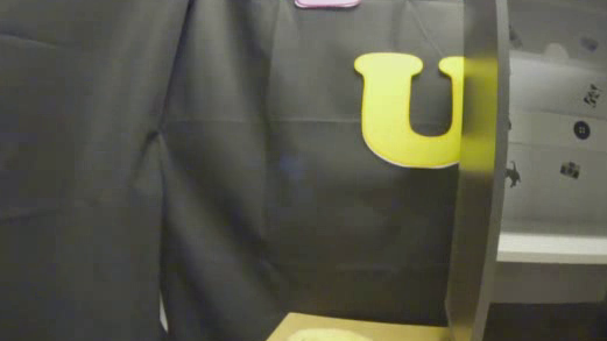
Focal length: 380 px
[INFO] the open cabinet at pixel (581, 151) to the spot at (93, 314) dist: 118.6 cm
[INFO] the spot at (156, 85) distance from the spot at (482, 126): 84.7 cm
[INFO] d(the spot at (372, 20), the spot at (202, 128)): 57.0 cm
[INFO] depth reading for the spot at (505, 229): 54.5 cm
